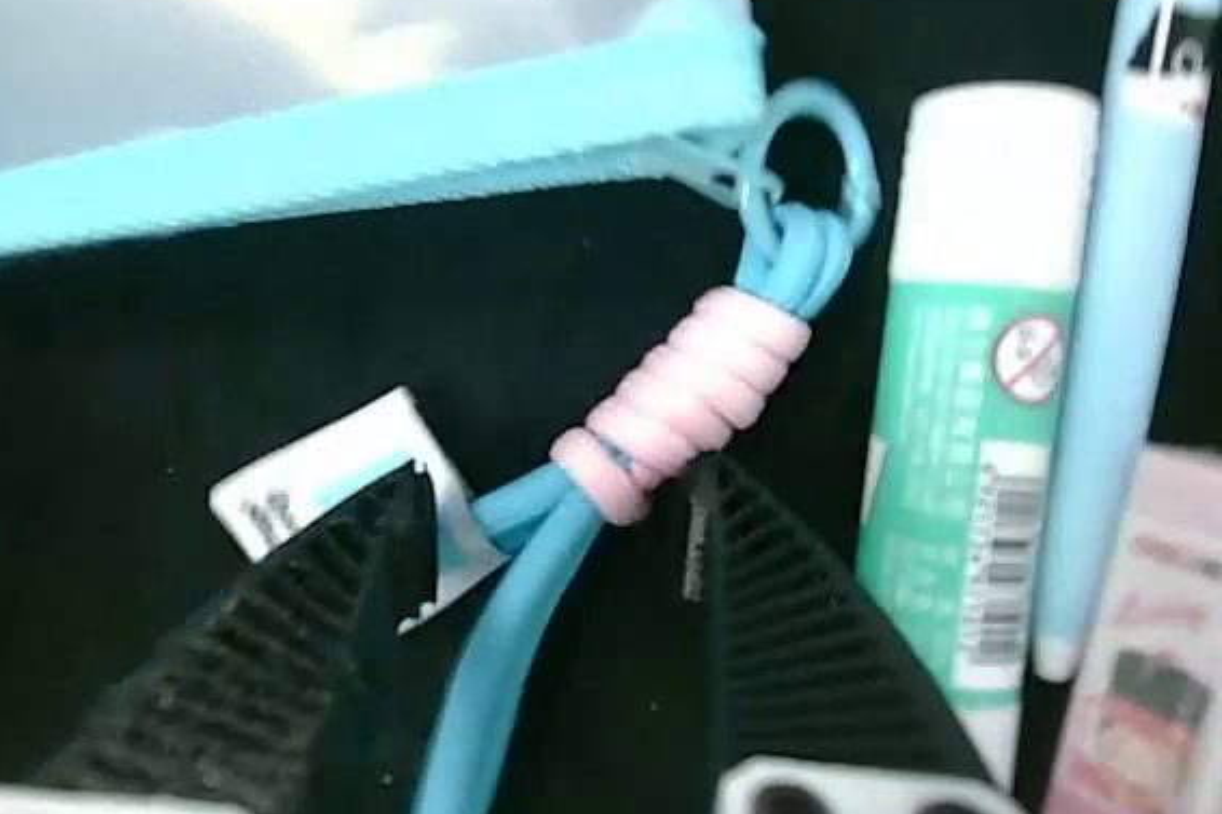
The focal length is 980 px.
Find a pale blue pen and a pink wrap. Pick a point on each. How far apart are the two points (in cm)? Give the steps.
Pale blue pen: at (1136, 188), depth: about 11.8 cm
Pink wrap: at (694, 396), depth: about 12.9 cm
Offset across the image: about 5.7 cm
Depth offset = 12.9 - 11.8 = 1.1 cm
Straight-line distance = sqrt(offset across the image^2 + depth offset^2) = sqrt(5.7^2 + 1.1^2) = 5.8 cm
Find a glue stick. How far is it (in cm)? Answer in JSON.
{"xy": [974, 404], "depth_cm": 11.7}
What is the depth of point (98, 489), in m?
0.15
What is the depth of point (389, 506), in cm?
12.3
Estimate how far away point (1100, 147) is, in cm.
12.2
